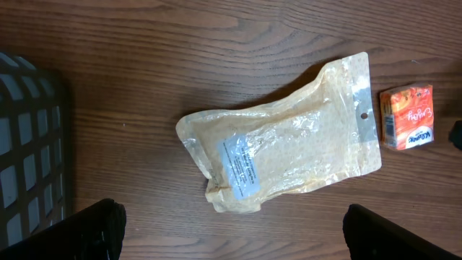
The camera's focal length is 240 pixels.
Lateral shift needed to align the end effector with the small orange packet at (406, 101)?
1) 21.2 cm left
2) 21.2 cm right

2

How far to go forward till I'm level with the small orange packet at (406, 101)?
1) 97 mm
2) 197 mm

2

